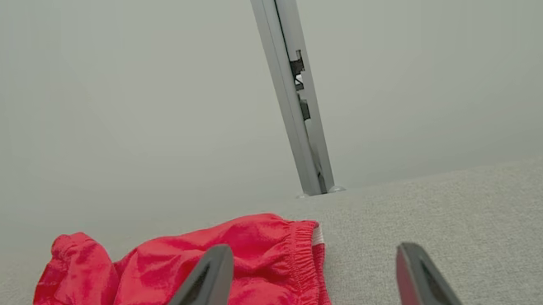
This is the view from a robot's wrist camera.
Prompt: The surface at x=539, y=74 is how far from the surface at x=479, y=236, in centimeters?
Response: 48.1

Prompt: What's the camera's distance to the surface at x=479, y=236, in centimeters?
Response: 32.7

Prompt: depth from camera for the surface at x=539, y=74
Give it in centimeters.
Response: 66.3

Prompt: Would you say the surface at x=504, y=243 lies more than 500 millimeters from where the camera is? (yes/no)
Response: no

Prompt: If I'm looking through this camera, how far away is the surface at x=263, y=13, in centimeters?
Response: 70.6

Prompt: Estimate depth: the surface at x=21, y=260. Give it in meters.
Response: 0.555

